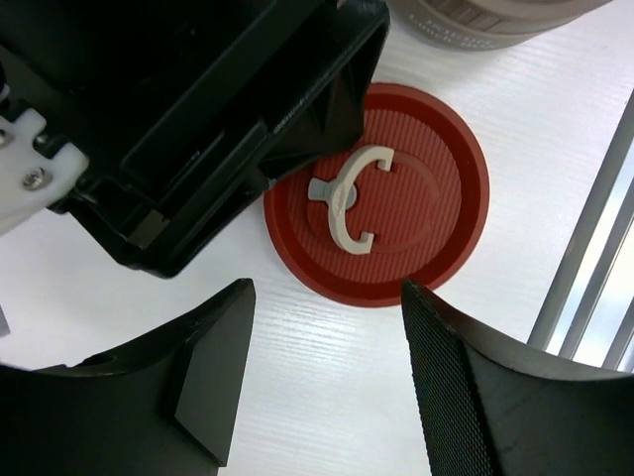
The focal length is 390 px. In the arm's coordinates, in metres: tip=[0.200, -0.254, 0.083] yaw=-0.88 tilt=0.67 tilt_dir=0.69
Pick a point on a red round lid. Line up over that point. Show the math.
Red round lid: pixel (390, 210)
Spot straight below the gripper: (326, 252)
Offset right in the image ≈ 0.033 m
Offset up in the image ≈ 0.023 m
Image right, in the arm's axes = (cos(yaw), sin(yaw)) = (cos(-0.88), sin(-0.88)) = (0.637, -0.771)
Image up, in the arm's axes = (-sin(yaw), cos(yaw)) = (0.771, 0.637)
Move = offset right × image right + offset up × image up = 0.033 × (0.637, -0.771) + 0.023 × (0.771, 0.637) = (0.039, -0.011) m
Target = tip + move = (0.200, -0.254) + (0.039, -0.011) = (0.239, -0.265) m
Length of the move = √(0.039² + (-0.011)²) = 0.041 m
Lined up before the move (within 0.02 m)? 0.041 ≥ 0.02, so no
